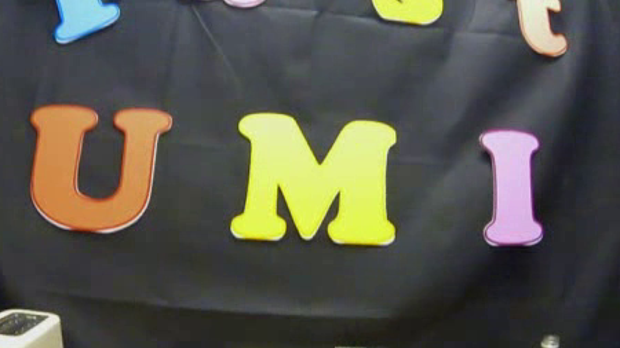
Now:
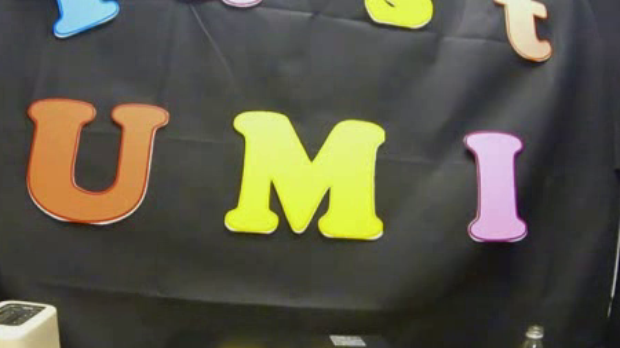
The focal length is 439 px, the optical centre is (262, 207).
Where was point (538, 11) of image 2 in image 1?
[551, 4]
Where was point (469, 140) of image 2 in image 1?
[484, 140]
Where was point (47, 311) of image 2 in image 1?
[50, 321]
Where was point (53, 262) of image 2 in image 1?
[58, 270]
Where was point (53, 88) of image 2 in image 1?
[54, 95]
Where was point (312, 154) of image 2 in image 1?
[320, 157]
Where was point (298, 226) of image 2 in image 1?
[306, 231]
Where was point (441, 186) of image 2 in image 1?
[455, 188]
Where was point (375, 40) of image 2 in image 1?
[384, 37]
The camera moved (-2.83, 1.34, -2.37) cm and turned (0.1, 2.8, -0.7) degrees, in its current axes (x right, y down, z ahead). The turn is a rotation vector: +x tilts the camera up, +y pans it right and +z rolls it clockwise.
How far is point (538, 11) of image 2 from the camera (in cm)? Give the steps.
Match in image 1: (551, 4)
Lens distortion: too large to triangulate
Depth ~ 95.7 cm
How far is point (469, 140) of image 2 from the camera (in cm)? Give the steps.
Match in image 1: (484, 140)
Lens distortion: too large to triangulate
Depth ~ 91.2 cm
